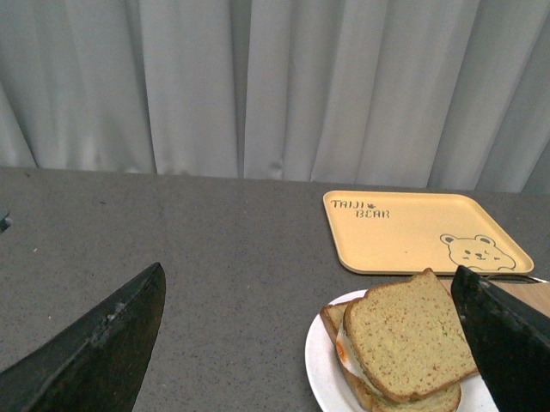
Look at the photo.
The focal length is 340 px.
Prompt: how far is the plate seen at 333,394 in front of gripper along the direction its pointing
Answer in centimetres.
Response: 11.8 cm

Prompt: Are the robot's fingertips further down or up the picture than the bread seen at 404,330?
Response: up

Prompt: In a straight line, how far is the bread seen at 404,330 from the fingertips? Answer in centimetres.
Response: 28.8 cm

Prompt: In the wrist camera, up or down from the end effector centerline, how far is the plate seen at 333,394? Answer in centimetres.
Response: 24.7 cm down

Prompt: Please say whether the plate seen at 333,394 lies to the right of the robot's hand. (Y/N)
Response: Y

